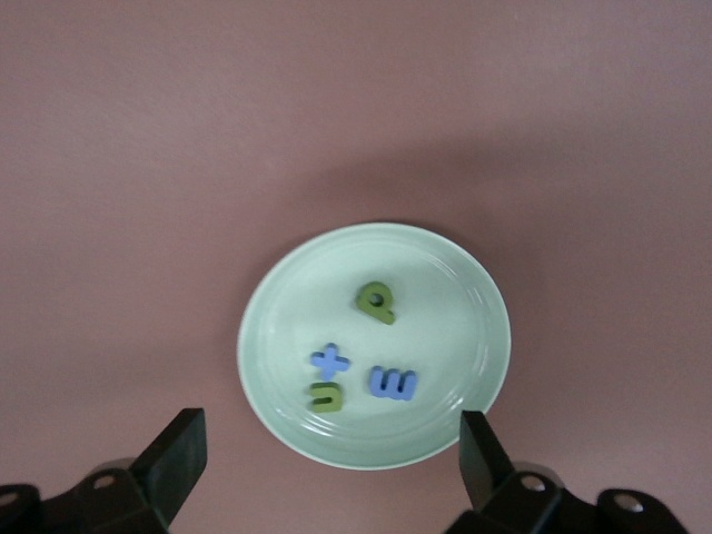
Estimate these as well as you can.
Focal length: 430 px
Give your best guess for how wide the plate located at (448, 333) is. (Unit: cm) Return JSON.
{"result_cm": 19.9}
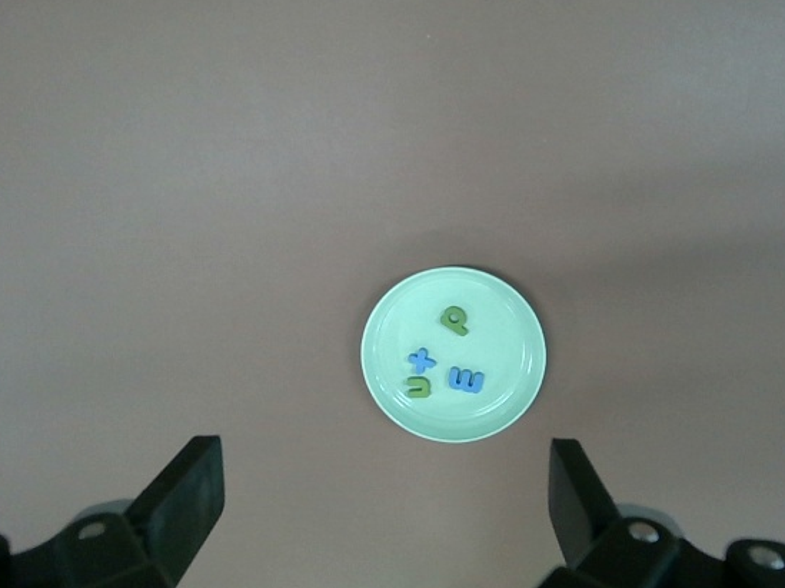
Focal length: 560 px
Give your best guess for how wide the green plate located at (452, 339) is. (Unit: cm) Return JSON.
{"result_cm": 19.9}
